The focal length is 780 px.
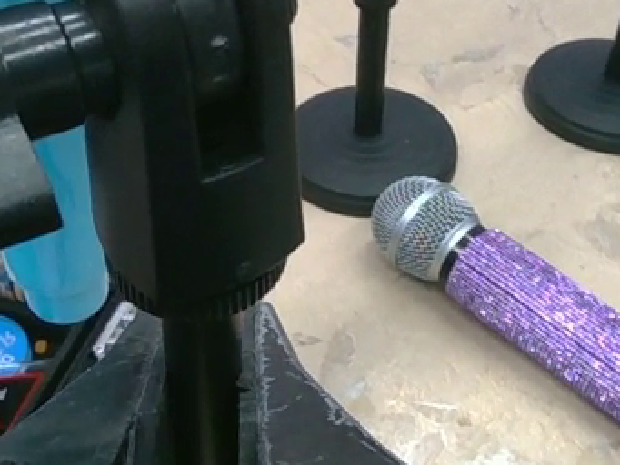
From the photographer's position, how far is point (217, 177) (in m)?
0.078

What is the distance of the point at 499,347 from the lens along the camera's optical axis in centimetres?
39.2

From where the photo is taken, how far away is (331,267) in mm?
428

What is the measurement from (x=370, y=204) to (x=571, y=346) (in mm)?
141

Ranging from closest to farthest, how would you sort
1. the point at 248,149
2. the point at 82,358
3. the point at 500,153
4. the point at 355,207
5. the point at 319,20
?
the point at 248,149, the point at 82,358, the point at 355,207, the point at 500,153, the point at 319,20

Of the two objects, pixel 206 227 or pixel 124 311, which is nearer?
pixel 206 227

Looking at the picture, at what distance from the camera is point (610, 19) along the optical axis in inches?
23.38

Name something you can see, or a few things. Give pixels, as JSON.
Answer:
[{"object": "black tripod stand", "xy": [193, 75]}]

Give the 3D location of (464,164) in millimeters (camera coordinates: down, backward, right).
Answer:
(-42, -485, 94)

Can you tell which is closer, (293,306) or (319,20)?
(293,306)

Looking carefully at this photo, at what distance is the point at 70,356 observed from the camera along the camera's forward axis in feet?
1.117

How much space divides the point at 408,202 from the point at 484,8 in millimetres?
280

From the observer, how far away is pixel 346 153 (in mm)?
466

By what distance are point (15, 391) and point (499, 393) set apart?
0.729 ft

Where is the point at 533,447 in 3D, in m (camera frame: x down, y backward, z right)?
(0.094, -0.356, 0.097)

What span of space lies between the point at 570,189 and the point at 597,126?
0.049m

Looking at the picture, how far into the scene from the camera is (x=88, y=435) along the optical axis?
8.5 centimetres

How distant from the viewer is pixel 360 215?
0.452 meters
